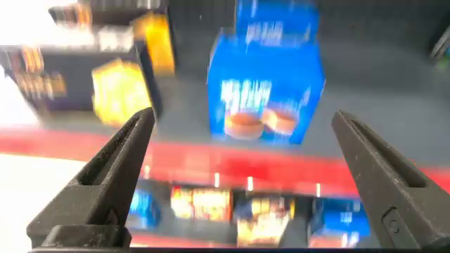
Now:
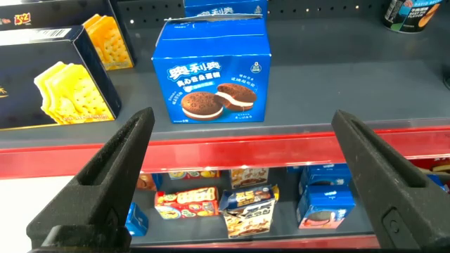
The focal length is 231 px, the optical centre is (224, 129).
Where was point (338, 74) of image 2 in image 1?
[378, 104]
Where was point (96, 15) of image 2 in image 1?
[151, 18]
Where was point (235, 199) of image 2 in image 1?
[251, 208]
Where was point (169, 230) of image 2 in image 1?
[179, 226]
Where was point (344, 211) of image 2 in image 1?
[357, 236]
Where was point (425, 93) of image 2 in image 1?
out of view
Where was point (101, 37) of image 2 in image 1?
[151, 39]
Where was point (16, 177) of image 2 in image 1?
[59, 161]
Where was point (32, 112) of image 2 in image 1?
[83, 104]
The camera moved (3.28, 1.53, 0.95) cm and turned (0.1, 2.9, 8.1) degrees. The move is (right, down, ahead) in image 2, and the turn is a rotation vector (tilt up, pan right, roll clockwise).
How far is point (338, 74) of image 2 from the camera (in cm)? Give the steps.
Same point in image 1: (378, 104)
Lens distortion: small
Without the rotation = (378, 104) rotated by (-0.1, -2.9, -8.1) degrees = (357, 85)
Shift in x = 357 - 338 = 19 px
Pixels from centre = 357 - 224 = 133 px
Depth = (focal length * move right - pixels from centre * move ahead) / shift = (231 * 3.28 - 133 * 0.95) / 19 = (757.68 - 126.35) / 19 = 631.33 / 19 = 33.2 cm
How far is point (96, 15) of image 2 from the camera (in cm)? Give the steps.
Same point in image 1: (151, 18)
Lens distortion: small
Without the rotation = (151, 18) rotated by (-0.1, -2.9, -8.1) degrees = (123, 29)
Shift in x = 123 - 96 = 27 px
Pixels from centre = 123 - 224 = -101 px
Depth = (focal length * move right - pixels from centre * move ahead) / shift = (231 * 3.28 - (-101) * 0.95) / 27 = (757.68 - (-95.95)) / 27 = 853.63 / 27 = 31.6 cm
